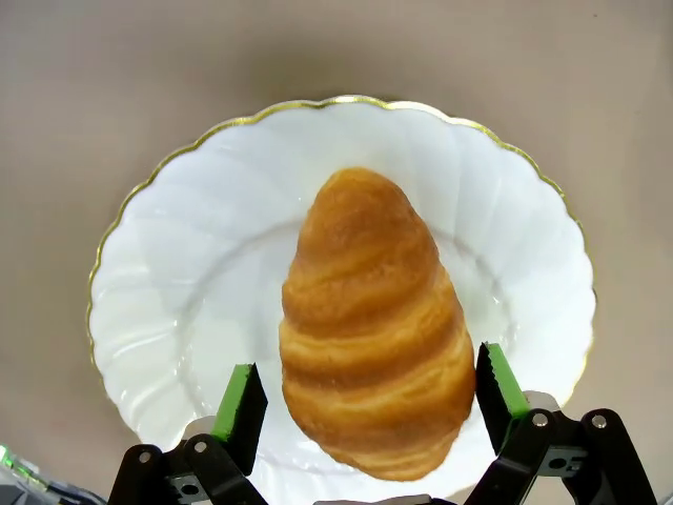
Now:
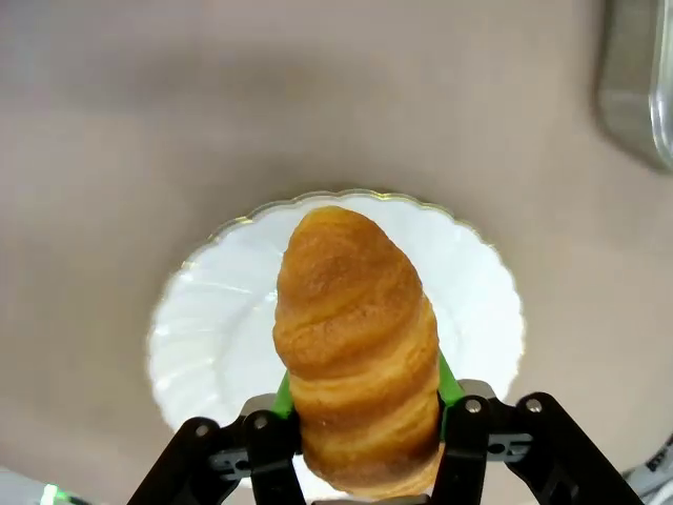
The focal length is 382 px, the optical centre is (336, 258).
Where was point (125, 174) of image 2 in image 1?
[100, 54]
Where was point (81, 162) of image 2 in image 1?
[52, 40]
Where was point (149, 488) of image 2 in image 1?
on the gripper
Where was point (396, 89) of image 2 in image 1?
out of view
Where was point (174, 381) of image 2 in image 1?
[125, 345]
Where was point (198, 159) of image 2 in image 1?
[195, 38]
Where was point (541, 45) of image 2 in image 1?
out of view
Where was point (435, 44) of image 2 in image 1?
out of view
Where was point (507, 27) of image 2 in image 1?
out of view
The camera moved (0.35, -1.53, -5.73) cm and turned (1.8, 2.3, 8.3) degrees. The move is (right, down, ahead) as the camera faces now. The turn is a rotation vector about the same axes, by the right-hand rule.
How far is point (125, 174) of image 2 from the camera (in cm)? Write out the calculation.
In image 1: (100, 54)
Lens distortion: too large to triangulate
Depth by eye: about 15.6 cm
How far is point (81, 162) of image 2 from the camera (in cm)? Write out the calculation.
In image 1: (52, 40)
Lens distortion: too large to triangulate
Depth by eye: about 14.9 cm
